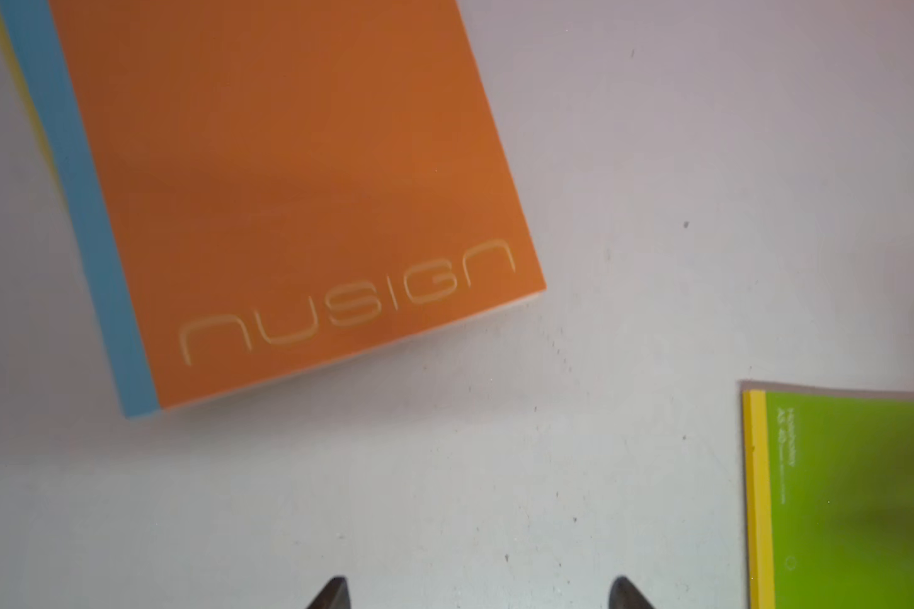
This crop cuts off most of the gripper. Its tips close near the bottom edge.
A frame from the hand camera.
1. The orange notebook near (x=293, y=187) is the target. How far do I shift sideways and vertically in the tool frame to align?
Shift 7 cm to the left and 7 cm up.
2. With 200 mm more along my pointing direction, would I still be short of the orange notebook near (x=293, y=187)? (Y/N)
N
